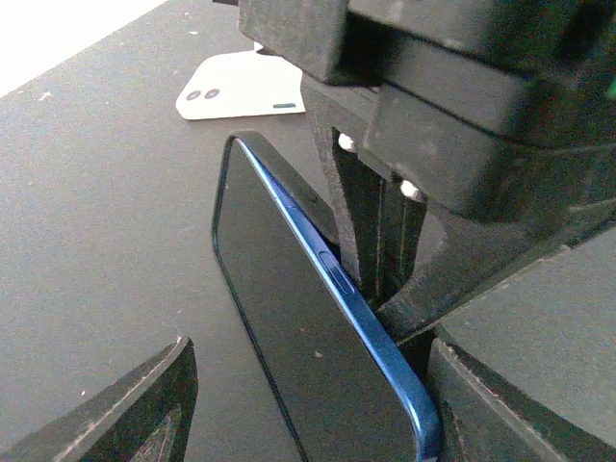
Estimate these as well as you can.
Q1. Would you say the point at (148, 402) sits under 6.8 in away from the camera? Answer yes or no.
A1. Yes.

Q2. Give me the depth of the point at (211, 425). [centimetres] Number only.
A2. 15.8

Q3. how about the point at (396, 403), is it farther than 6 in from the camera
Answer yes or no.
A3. No.

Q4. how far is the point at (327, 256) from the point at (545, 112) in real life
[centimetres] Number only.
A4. 8.8

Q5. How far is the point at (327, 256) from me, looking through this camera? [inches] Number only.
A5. 4.5

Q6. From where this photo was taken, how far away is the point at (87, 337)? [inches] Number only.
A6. 8.0

